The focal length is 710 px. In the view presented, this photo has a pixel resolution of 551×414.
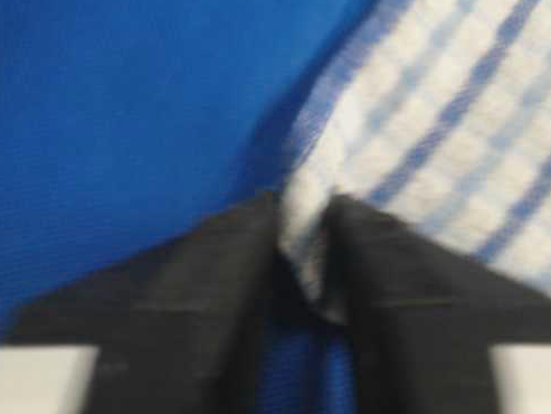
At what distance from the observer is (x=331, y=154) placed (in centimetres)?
14.2

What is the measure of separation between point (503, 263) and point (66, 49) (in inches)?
3.86

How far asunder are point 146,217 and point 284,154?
3.0 centimetres

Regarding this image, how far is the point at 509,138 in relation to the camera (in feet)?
0.501

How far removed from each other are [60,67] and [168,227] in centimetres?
4.2

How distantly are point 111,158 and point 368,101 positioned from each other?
0.054 m

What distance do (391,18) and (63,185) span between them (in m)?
0.078

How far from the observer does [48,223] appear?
0.140 m

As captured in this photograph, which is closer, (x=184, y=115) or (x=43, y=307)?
(x=43, y=307)

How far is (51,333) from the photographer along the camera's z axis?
0.100m

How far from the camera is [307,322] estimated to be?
0.444ft

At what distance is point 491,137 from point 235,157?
0.056m

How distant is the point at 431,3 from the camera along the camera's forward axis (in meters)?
0.156

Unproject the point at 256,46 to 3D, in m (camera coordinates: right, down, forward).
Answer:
(-0.004, -0.034, 0.150)

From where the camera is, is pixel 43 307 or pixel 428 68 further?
pixel 428 68

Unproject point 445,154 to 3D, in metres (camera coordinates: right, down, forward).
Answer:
(0.036, -0.011, 0.149)

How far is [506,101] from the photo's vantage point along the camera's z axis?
15.5 centimetres

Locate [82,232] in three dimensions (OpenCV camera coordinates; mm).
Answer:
(-37, 5, 137)

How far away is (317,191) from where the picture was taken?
137mm

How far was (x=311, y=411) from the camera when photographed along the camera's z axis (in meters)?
0.131
